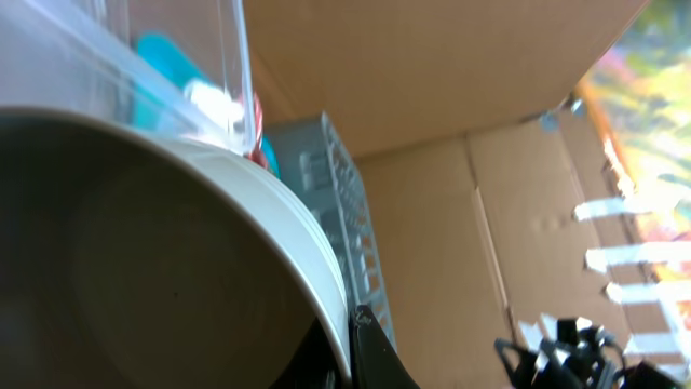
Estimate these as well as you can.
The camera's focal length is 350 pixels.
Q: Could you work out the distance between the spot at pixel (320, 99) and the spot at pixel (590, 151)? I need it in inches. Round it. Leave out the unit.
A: 35
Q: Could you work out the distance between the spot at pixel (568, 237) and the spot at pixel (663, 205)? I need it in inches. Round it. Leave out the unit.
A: 11
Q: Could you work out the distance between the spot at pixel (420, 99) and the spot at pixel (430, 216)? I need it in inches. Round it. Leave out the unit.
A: 16
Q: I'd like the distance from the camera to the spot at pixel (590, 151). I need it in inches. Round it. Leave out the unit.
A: 44
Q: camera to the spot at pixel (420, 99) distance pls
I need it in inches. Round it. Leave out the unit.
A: 36
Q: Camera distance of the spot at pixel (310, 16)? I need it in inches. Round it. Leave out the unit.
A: 23
